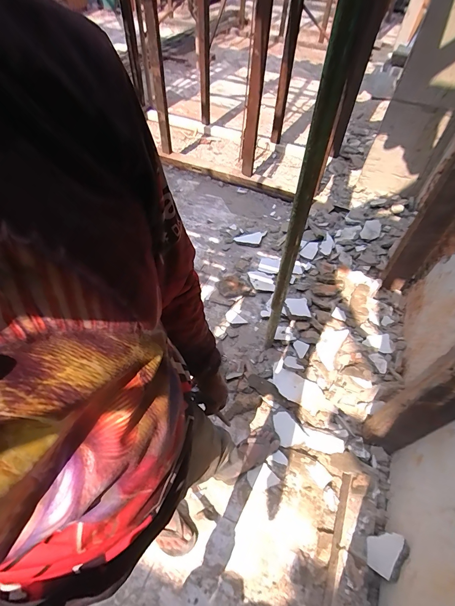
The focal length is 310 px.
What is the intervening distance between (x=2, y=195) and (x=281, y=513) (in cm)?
125.0

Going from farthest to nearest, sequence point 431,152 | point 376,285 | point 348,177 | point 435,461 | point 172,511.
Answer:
point 348,177, point 431,152, point 376,285, point 435,461, point 172,511

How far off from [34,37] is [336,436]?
1296mm

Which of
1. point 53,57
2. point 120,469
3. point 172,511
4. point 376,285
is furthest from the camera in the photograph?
point 376,285

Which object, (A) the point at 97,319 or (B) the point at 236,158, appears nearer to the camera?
(A) the point at 97,319

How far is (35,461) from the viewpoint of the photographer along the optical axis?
0.655 feet

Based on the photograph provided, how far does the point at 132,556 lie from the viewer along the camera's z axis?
0.395 metres

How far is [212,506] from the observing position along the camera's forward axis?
3.536ft

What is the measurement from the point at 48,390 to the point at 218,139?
2648 mm

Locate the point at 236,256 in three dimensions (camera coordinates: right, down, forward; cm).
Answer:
(5.0, -27.3, 180.9)

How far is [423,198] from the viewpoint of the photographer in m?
1.927

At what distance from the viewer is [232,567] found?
981 millimetres

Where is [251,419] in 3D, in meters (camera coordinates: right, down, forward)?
(0.099, 0.474, 1.266)

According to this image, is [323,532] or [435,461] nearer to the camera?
[435,461]

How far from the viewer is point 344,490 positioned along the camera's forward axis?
3.512 ft

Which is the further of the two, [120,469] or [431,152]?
[431,152]

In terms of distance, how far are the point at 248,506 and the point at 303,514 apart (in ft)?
0.629

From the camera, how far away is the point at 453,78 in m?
1.724

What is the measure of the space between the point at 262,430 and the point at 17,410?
116.8 centimetres

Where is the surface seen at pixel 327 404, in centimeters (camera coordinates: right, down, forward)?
(39.7, 40.4, 123.4)

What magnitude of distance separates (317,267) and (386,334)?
53.5 centimetres

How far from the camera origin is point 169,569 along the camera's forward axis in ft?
3.193

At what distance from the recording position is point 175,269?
357 mm
